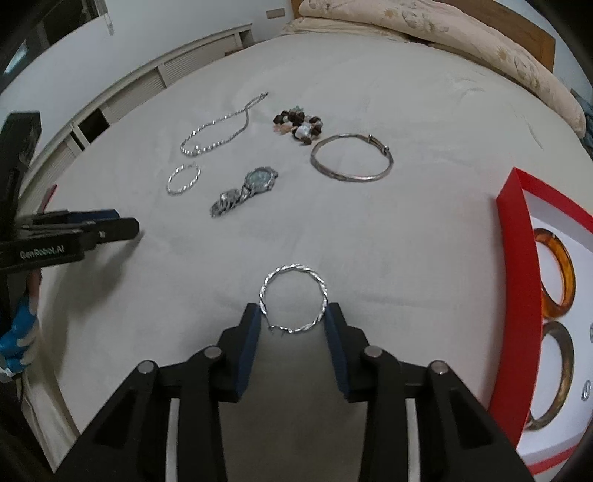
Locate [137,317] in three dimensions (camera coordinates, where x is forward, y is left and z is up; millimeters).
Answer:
(128, 111, -49)

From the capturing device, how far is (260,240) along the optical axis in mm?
145

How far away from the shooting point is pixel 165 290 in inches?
5.35

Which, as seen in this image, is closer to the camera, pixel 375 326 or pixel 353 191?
pixel 375 326

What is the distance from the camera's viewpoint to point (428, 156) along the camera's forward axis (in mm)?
168

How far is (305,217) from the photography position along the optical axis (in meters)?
0.149

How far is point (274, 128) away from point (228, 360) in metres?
0.221

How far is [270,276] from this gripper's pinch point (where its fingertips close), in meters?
0.025

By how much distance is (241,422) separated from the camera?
3.52 inches

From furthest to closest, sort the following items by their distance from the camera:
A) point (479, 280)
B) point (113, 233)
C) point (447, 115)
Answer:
point (447, 115) → point (113, 233) → point (479, 280)

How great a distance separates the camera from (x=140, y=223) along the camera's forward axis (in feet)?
0.577

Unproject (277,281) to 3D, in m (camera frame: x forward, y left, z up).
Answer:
(0.128, 0.009, -0.019)

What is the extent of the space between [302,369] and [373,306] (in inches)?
1.95

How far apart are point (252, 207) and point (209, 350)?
0.109 m

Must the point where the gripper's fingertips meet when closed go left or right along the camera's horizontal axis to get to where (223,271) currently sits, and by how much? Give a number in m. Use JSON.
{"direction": "left", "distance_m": 0.045}

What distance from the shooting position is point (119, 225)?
0.450 feet

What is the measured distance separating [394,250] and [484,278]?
0.223ft

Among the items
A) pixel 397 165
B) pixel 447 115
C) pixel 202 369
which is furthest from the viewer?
pixel 447 115

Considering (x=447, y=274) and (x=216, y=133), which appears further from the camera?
(x=216, y=133)

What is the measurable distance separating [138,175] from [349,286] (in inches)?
10.69

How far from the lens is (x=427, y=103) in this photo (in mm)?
228

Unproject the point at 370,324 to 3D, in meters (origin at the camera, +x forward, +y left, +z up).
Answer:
(0.108, -0.040, -0.040)

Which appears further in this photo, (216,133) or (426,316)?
(216,133)

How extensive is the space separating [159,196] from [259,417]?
0.203 meters

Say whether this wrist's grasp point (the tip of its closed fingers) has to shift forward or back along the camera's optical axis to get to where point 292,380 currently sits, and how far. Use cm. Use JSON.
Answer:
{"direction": "back", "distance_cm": 3.0}

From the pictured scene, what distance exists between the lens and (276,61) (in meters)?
0.424

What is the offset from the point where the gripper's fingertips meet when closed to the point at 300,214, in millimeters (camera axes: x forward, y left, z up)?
(22, -3, 59)
